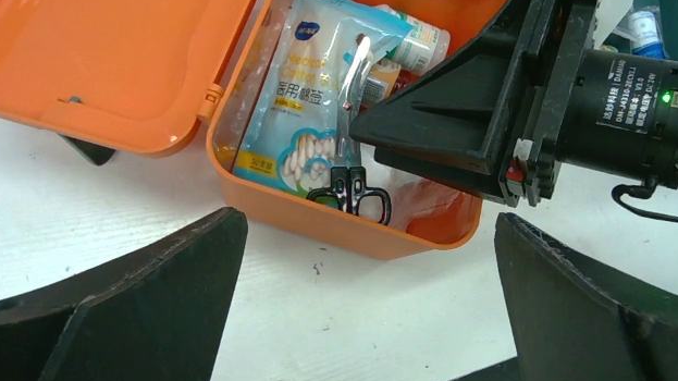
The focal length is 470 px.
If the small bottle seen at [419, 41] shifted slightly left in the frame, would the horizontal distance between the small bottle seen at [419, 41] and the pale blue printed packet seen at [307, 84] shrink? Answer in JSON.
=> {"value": "yes"}
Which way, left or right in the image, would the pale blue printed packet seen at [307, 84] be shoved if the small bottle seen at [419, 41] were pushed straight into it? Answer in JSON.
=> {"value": "left"}
